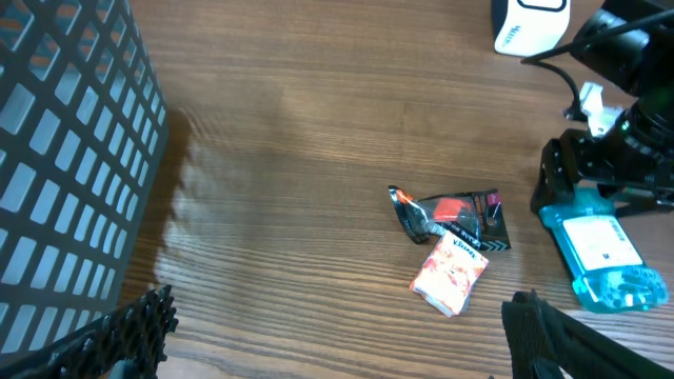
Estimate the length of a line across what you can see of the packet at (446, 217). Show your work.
True span ≈ 12.5 cm
Edge pixels: (398, 216), (503, 220)
Apparent span = √((503 - 398)² + (220 - 216)²) = 105 px
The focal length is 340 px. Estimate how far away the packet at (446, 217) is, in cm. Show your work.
Distance from the camera = focal length · true span / apparent span = 340 · 12.5 / 105 = 40.5 cm
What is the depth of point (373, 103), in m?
0.462
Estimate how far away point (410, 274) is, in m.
0.377
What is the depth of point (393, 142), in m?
0.441
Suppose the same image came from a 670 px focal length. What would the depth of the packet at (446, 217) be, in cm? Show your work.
Distance from the camera = focal length · true span / apparent span = 670 · 12.5 / 105 = 79.8 cm
